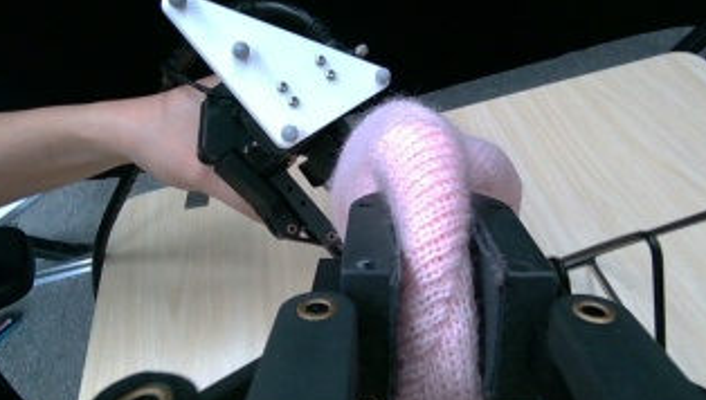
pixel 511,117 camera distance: 18.3 inches.
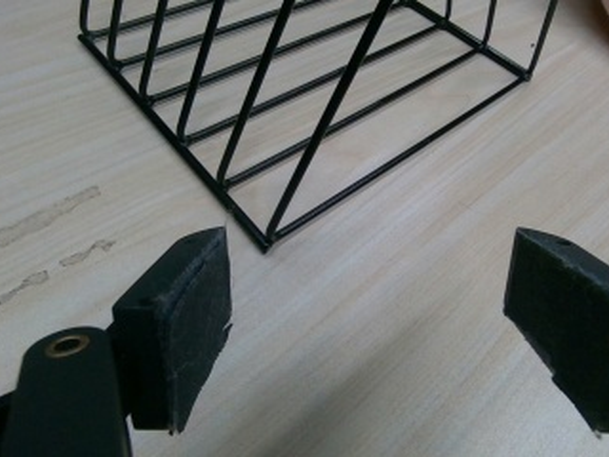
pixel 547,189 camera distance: 7.5 inches.
